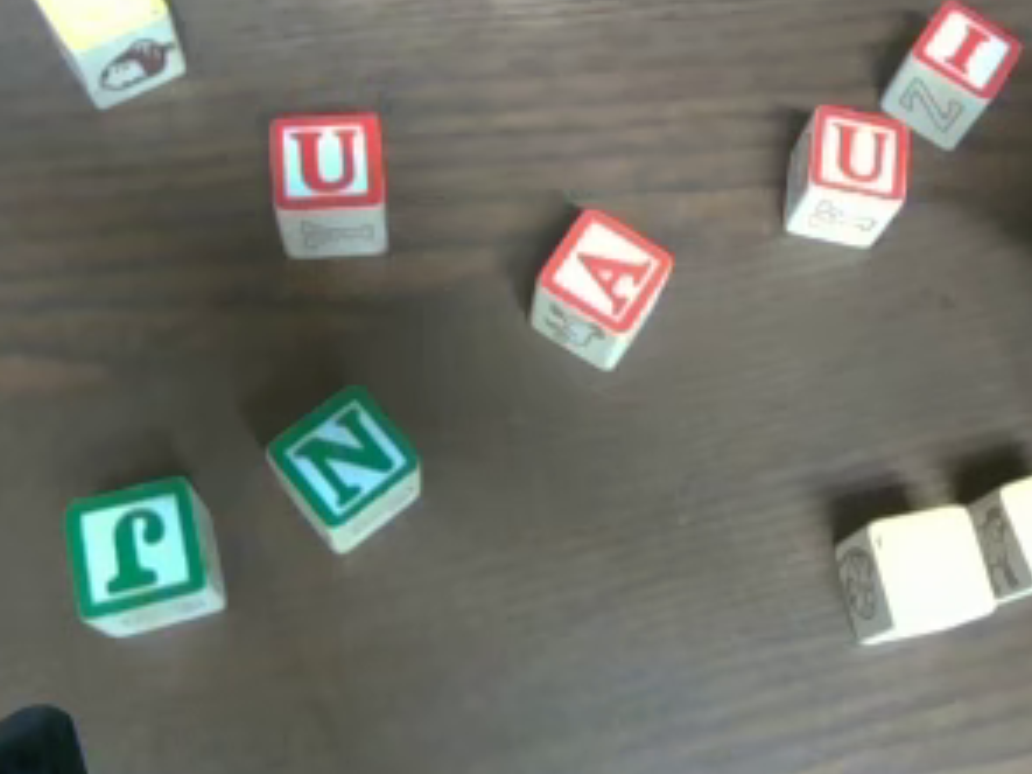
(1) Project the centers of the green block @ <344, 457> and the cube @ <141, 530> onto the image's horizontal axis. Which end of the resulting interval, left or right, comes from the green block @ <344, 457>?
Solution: Right
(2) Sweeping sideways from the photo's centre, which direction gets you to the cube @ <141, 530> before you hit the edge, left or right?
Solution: Left
